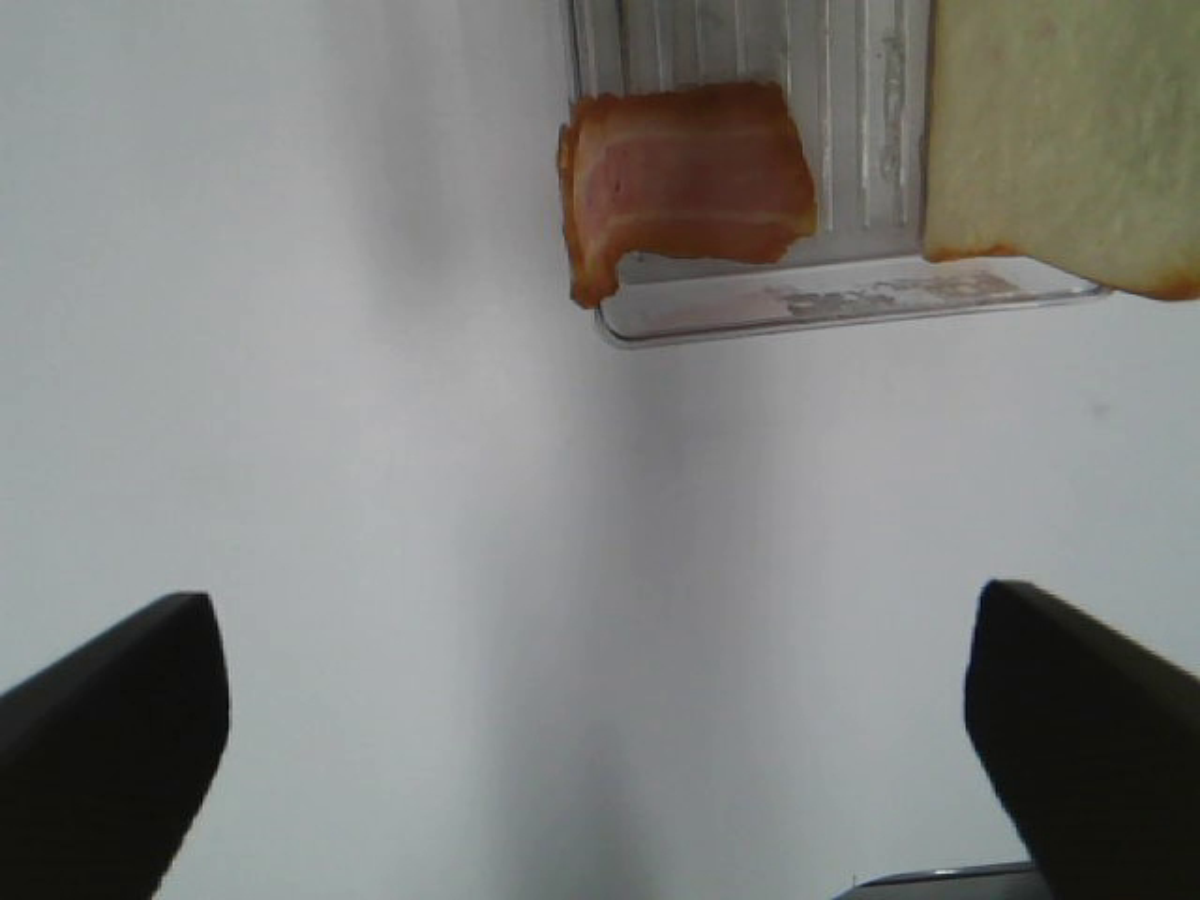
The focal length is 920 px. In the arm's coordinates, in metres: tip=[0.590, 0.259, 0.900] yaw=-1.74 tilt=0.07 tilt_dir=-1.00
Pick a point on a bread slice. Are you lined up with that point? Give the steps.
Bread slice: pixel (1064, 102)
Spot straight below the gripper: (560, 338)
Error right in the image ≈ 0.111 m
Error up in the image ≈ 0.071 m
Image right, in the arm's axes = (cos(yaw), sin(yaw)) = (cos(-1.74), sin(-1.74)) = (-0.168, -0.986)
Image up, in the arm's axes = (-sin(yaw), cos(yaw)) = (0.986, -0.168)
Move = error right · image right + error up · image up = 0.111 · (-0.168, -0.986) + 0.071 · (0.986, -0.168) = (0.051, -0.121) m
Goal = tip + move = (0.590, 0.259) + (0.051, -0.121) = (0.641, 0.138) m
Length of the move = √(0.051² + (-0.121)²) = 0.131 m
Lined up (within 0.02 m)? 0.131 ≥ 0.02, so no
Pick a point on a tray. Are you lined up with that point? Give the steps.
Tray: pixel (848, 60)
Spot straight below the gripper: (560, 338)
Error right in the image ≈ 0.080 m
Error up in the image ≈ 0.081 m
Image right, in the arm's axes = (cos(yaw), sin(yaw)) = (cos(-1.74), sin(-1.74)) = (-0.168, -0.986)
Image up, in the arm's axes = (-sin(yaw), cos(yaw)) = (0.986, -0.168)
Move = error right · image right + error up · image up = 0.080 · (-0.168, -0.986) + 0.081 · (0.986, -0.168) = (0.066, -0.092) m
Goal = tip + move = (0.590, 0.259) + (0.066, -0.092) = (0.656, 0.167) m
Length of the move = √(0.066² + (-0.092)²) = 0.113 m
Lined up (within 0.02 m)? 0.113 ≥ 0.02, so no
